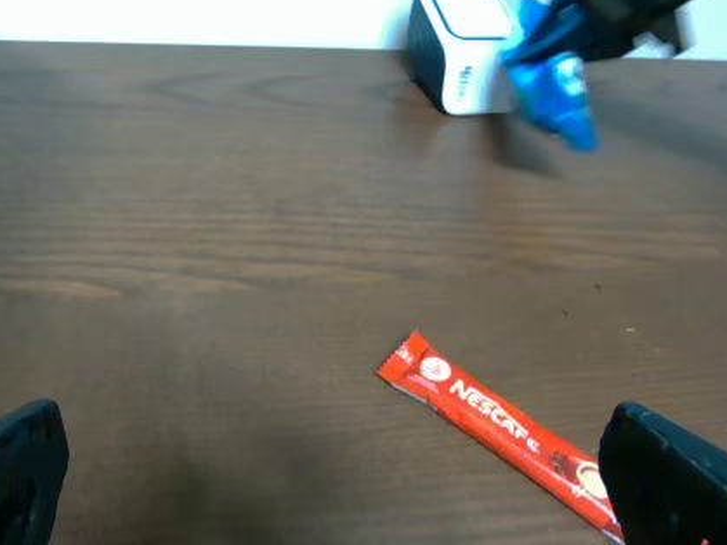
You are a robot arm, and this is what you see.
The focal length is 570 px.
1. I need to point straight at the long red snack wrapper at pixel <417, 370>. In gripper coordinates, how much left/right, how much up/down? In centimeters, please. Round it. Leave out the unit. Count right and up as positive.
[4, -11]
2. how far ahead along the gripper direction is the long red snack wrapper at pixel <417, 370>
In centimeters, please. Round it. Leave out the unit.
15
